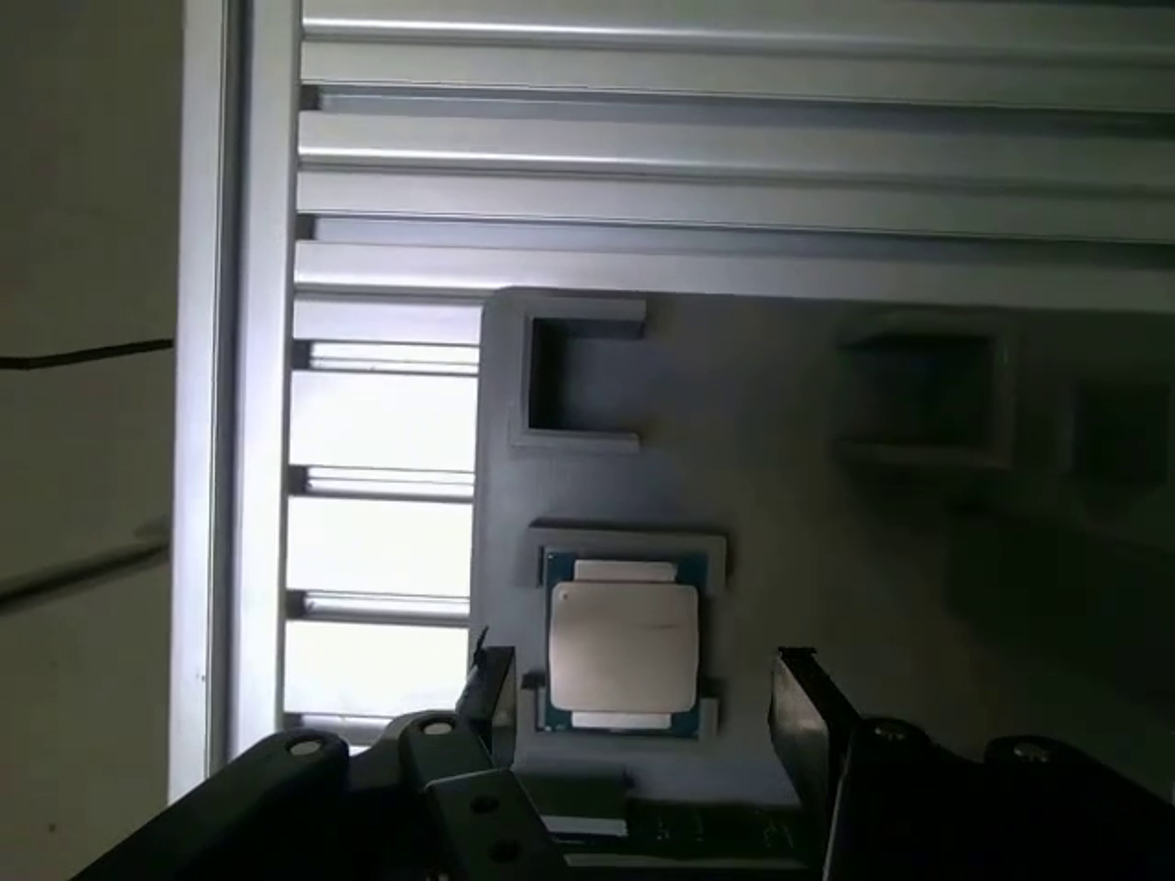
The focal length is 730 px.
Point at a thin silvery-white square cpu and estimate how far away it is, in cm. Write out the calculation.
Pixel: (621, 652)
Edge pixels: (549, 647), (698, 647)
Apparent span = 698 - 549 = 149 px
Real span ≈ 4.2 cm
Depth = focal length · real span / apparent span = 730 · 4.2 / 149 = 20.6 cm
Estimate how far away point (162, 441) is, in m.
1.06
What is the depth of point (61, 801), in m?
1.08
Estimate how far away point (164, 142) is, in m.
1.04
